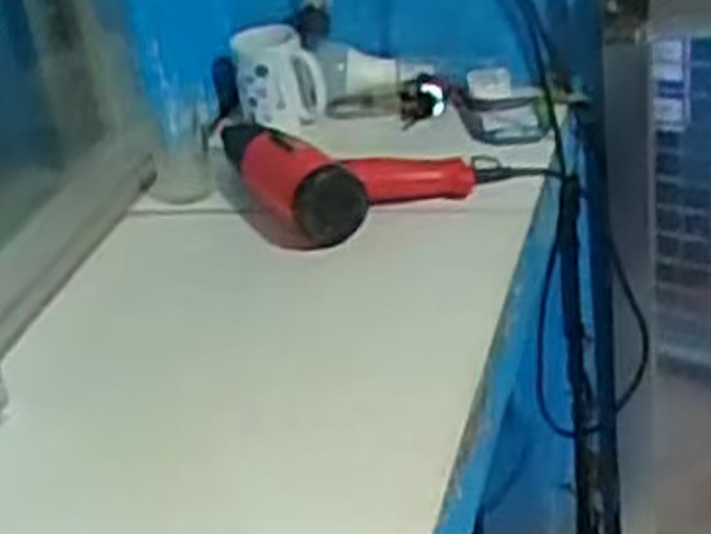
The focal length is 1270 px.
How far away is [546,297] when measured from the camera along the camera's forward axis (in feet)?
4.58

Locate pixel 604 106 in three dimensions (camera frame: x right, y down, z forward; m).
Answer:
(0.276, -0.176, 1.419)

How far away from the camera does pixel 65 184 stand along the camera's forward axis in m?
1.28

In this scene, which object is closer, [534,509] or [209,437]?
[209,437]

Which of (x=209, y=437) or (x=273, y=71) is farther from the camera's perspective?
(x=273, y=71)

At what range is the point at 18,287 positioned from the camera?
4.262 ft

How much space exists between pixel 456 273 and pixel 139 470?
34.8 centimetres

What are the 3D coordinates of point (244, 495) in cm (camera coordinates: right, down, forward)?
(-9.8, 20.2, 110.8)

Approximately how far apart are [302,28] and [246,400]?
1.667ft

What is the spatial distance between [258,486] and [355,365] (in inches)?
5.51

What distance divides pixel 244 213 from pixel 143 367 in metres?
0.22

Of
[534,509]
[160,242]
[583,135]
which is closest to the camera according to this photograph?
[160,242]

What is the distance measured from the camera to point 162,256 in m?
1.23

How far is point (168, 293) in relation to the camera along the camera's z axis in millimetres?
1195

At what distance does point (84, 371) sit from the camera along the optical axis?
1.09m

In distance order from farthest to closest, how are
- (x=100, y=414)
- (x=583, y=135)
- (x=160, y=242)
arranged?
(x=583, y=135) > (x=160, y=242) > (x=100, y=414)

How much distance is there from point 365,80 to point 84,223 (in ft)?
1.16

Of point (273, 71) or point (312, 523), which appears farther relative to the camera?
point (273, 71)

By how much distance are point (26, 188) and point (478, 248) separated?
17.90 inches

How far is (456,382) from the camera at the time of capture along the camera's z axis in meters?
1.17

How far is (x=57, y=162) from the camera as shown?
136.6 cm

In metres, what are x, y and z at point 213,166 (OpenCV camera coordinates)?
(-0.144, -0.100, 1.294)

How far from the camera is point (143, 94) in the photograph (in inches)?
54.07
